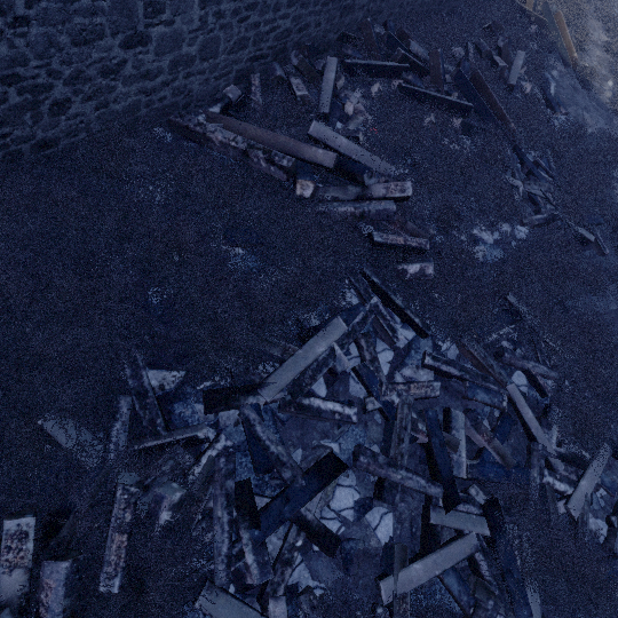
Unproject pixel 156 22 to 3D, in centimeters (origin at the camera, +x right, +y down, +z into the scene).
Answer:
(-156, -291, 390)

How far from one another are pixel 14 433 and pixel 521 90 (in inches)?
474

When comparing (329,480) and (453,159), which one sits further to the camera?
(453,159)

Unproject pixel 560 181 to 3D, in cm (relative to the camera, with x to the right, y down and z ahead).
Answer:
(563, -284, 830)

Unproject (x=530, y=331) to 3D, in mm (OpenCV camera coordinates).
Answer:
(3450, 361, 5659)

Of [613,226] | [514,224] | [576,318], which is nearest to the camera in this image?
[576,318]

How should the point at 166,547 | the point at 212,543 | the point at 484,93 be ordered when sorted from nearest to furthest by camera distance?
the point at 166,547, the point at 212,543, the point at 484,93

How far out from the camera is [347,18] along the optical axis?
21.3 ft

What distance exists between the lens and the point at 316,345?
435 cm

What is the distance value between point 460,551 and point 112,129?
20.6 feet

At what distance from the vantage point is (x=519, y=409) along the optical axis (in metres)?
5.11

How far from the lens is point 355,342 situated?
470 centimetres

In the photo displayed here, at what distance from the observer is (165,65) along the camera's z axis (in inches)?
172

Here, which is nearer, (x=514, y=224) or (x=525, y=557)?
(x=525, y=557)

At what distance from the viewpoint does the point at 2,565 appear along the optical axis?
2475 millimetres

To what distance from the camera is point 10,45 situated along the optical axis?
309cm

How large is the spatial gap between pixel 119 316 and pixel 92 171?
188 cm

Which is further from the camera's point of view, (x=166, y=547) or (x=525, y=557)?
(x=525, y=557)

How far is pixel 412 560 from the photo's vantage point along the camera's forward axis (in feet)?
12.4

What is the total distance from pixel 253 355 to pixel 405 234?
9.92 ft

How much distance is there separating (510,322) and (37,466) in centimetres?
616

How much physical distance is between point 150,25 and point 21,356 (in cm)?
346

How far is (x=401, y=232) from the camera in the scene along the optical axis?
18.5 ft
